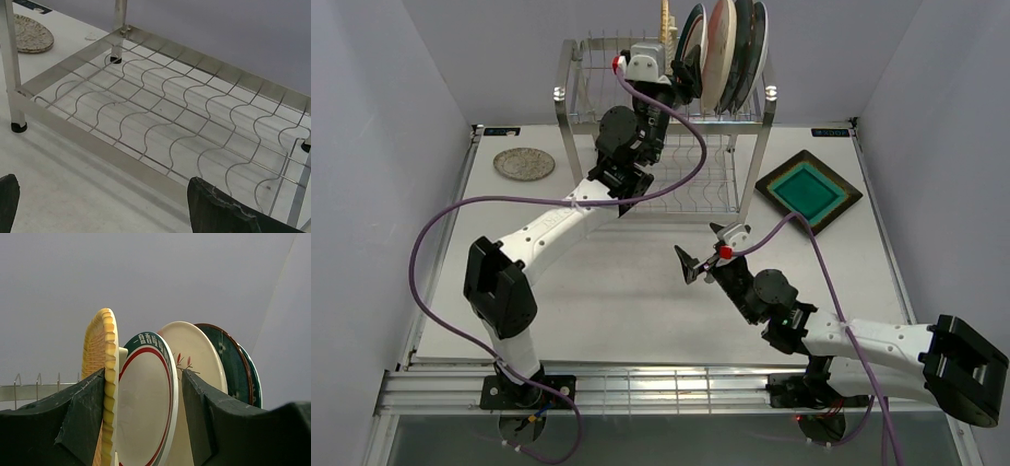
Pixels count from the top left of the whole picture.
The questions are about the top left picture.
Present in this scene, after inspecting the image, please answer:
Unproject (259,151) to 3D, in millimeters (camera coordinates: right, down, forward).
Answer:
(159, 56, 509)

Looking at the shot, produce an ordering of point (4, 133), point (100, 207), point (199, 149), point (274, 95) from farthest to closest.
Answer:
1. point (274, 95)
2. point (199, 149)
3. point (4, 133)
4. point (100, 207)

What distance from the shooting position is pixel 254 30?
61.7 cm

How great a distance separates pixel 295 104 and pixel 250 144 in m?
0.09

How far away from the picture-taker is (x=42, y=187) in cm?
37.9

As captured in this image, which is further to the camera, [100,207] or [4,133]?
[4,133]

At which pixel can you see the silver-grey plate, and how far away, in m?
(22, 31), 0.663 m

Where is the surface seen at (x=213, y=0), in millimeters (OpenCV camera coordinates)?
(104, -212, 623)

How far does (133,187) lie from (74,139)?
0.323 feet

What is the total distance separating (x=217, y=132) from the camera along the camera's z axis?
527 mm

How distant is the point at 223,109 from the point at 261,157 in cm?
11.5

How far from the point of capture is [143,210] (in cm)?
38.4

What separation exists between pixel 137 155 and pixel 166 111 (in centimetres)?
12.0

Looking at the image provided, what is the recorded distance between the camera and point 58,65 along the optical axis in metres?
0.48

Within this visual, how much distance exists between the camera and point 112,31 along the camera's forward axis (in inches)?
23.08

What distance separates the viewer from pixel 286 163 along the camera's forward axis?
499 mm

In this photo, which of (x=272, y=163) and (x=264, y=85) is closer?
(x=272, y=163)

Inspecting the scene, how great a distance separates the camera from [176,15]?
671 millimetres
